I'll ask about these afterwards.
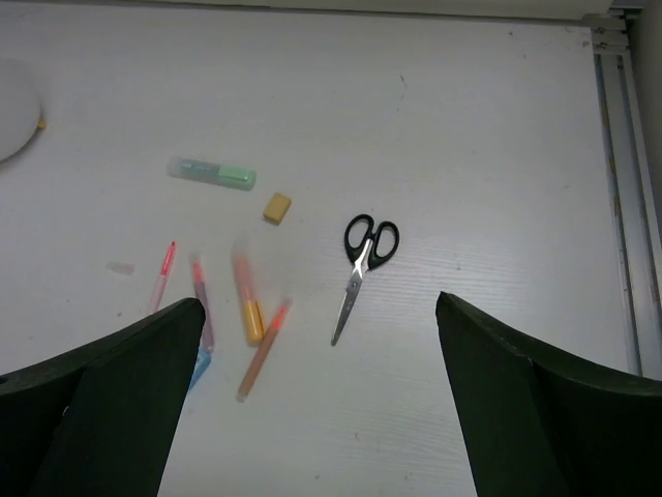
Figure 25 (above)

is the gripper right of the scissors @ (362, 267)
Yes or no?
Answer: No
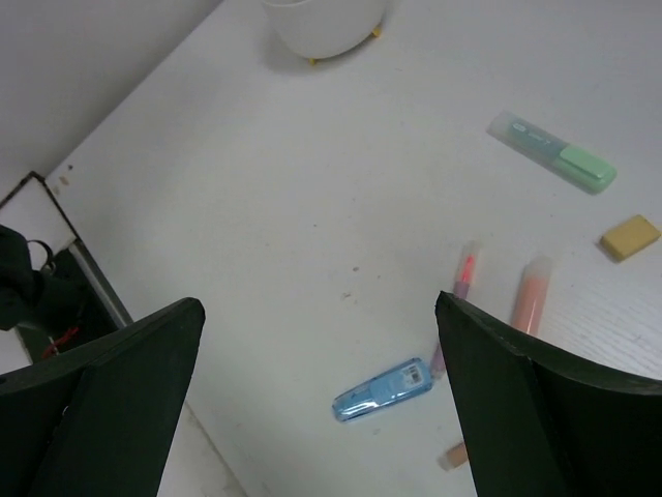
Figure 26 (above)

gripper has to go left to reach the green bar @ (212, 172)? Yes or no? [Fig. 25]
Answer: Yes
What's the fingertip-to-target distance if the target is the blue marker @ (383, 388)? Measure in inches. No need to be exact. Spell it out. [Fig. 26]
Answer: Eight inches
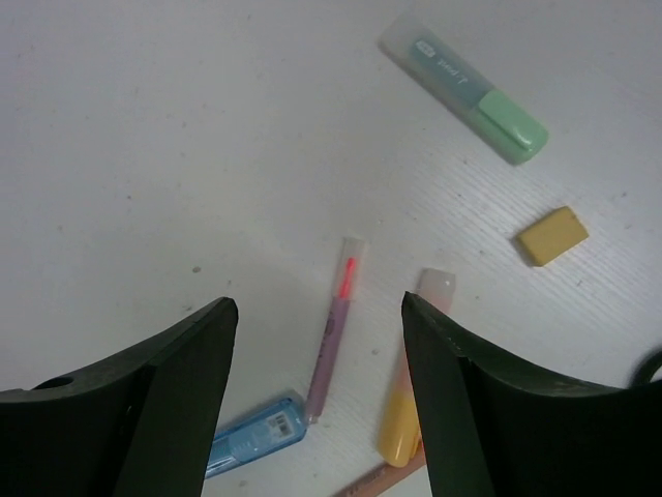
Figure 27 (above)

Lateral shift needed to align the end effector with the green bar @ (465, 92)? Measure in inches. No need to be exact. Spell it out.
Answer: Right: three inches
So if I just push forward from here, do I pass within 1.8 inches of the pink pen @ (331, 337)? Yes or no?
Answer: No
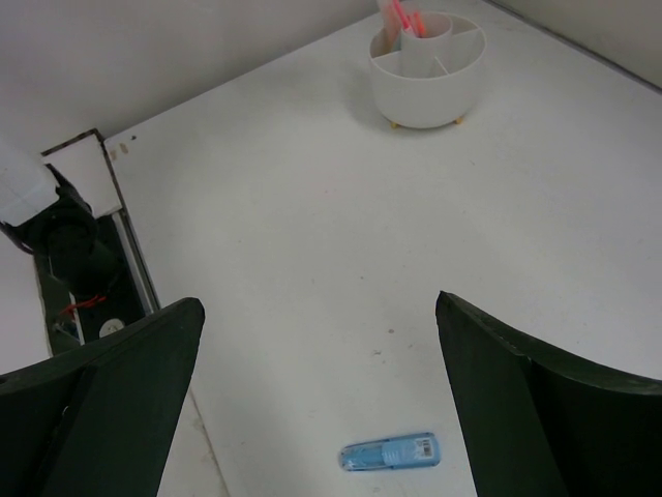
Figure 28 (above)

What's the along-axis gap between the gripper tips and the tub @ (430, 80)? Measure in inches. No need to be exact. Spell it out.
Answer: Fifteen inches
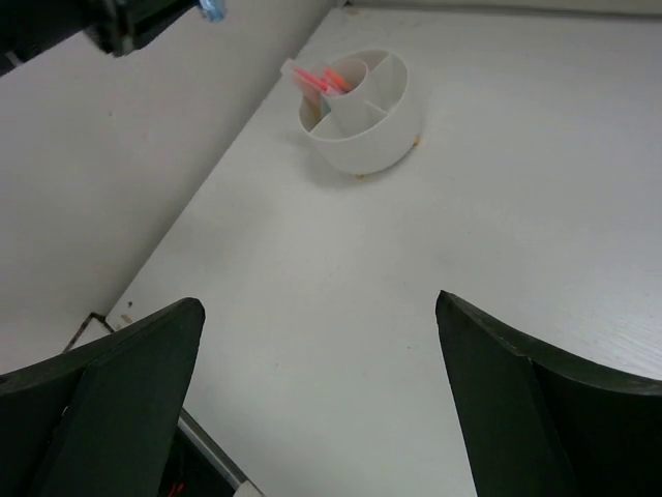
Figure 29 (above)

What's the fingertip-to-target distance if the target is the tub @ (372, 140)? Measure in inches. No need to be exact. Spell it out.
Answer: Fourteen inches
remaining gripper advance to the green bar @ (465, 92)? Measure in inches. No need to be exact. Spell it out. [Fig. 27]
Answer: Six inches
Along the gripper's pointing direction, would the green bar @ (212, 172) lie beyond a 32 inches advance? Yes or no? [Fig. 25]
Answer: No
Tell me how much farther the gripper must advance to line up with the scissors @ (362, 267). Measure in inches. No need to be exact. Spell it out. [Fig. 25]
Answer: Eight inches
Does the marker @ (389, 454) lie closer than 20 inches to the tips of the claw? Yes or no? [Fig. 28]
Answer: Yes
